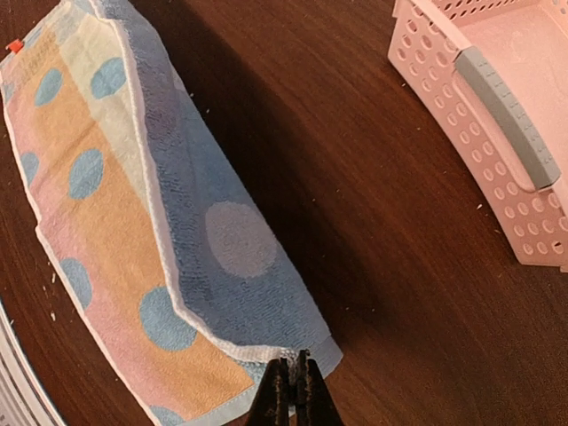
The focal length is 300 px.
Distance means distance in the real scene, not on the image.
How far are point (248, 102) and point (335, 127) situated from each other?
0.214 ft

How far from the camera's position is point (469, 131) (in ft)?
0.538

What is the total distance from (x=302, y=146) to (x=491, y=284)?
167 mm

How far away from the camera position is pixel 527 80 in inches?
7.81

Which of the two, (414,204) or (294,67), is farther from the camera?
(294,67)

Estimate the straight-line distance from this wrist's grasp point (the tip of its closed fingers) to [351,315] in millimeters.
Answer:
96

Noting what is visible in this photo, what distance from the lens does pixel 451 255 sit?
182 millimetres

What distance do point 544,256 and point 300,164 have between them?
6.87 inches

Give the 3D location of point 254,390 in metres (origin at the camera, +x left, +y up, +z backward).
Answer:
(0.022, -0.115, -0.169)

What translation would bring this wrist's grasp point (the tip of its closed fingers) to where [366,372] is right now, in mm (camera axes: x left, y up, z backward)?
(-49, -50, -80)

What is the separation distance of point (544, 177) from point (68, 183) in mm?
318

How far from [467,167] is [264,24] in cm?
19.8

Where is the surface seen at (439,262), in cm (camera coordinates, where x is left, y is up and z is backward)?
(-10.1, -3.4, -18.2)

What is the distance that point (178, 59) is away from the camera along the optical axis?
0.218 meters

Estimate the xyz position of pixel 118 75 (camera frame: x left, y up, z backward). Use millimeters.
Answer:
(145, 115, -211)

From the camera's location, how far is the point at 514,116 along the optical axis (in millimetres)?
110

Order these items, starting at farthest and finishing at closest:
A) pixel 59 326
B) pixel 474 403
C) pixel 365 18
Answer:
pixel 365 18 > pixel 59 326 > pixel 474 403

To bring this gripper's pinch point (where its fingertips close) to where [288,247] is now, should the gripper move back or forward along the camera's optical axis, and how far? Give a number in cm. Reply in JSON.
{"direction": "forward", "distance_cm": 9.6}

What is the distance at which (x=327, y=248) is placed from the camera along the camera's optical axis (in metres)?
0.187

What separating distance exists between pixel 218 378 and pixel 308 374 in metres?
0.124

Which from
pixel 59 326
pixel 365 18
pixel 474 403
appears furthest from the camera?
pixel 365 18

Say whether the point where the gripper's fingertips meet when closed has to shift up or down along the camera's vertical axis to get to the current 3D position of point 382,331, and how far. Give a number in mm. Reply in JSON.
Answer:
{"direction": "down", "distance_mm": 23}

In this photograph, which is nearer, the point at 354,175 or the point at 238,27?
the point at 354,175

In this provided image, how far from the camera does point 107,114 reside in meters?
0.207

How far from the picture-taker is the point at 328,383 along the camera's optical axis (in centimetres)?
17.2

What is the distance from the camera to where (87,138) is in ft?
0.676
